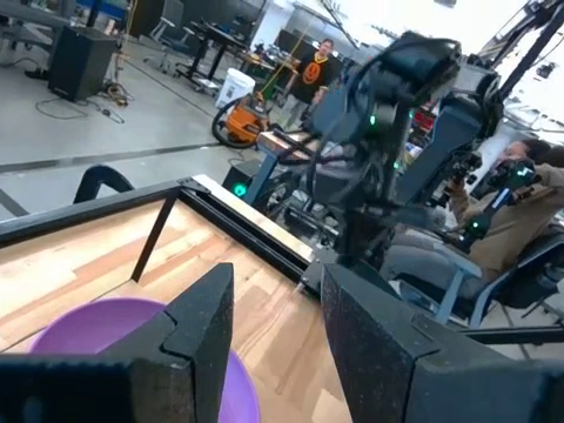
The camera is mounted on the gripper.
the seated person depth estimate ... 177 centimeters.
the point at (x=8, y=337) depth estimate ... 34 centimeters.
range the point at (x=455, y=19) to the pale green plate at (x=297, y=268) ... Not visible.
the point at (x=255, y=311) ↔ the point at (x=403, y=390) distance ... 53 centimeters.
